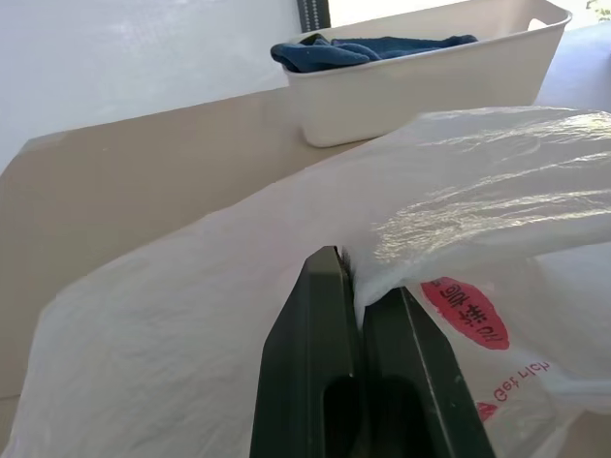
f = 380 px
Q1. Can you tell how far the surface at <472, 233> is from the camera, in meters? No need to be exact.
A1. Approximately 0.07 meters

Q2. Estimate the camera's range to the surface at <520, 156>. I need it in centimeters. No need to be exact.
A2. Approximately 11 centimeters

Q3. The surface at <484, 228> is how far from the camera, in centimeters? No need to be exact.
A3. Approximately 7 centimeters

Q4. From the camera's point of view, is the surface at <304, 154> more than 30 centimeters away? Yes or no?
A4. Yes

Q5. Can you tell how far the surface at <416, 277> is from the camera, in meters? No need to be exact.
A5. Approximately 0.07 meters

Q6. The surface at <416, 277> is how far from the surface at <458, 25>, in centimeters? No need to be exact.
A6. Approximately 47 centimeters

